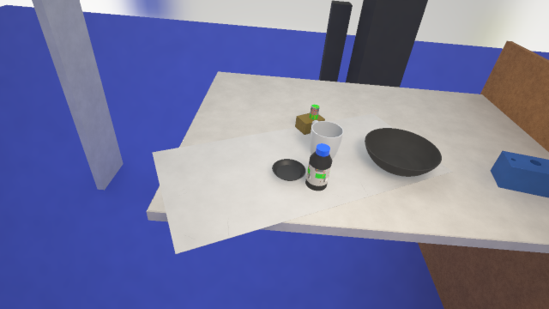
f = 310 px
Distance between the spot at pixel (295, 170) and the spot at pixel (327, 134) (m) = 0.153 metres
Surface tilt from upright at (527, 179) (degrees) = 0°
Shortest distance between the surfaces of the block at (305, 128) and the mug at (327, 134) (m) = 0.018 metres
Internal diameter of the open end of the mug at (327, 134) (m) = 0.077 metres
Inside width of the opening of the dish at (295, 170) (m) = 0.076 metres
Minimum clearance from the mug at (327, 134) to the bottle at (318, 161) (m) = 0.064 metres
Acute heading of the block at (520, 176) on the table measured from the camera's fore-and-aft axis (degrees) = 78°
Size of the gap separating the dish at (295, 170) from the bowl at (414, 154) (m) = 0.161 metres
